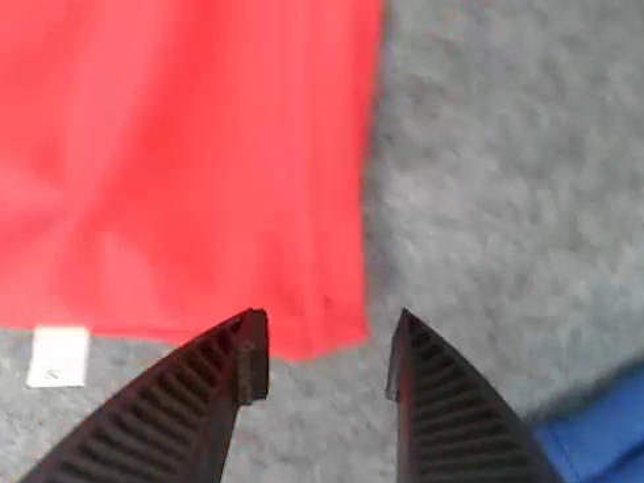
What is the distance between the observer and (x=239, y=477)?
0.21 metres

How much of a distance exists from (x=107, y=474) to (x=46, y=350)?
11.8 cm

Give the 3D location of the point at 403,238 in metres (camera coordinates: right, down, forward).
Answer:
(0.024, -0.001, 0.172)

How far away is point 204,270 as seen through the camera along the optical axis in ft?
0.57

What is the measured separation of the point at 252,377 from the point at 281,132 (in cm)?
6.9

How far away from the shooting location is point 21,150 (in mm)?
160

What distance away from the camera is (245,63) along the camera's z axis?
151 mm

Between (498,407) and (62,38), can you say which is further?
(62,38)

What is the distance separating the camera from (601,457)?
0.18 meters

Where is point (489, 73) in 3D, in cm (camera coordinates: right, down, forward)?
(4.3, -4.4, 15.4)

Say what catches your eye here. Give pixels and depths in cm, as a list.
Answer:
- red shirt (322, 312): 18.1 cm
- small white label (58, 354): 18.7 cm

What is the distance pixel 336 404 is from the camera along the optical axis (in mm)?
198

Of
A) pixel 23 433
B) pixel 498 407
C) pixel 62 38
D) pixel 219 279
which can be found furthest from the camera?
pixel 23 433

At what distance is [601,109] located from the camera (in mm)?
158

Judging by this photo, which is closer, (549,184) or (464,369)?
(464,369)

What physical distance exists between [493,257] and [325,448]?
3.46 inches

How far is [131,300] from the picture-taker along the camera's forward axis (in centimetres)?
17.7

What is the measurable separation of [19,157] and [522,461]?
0.14m
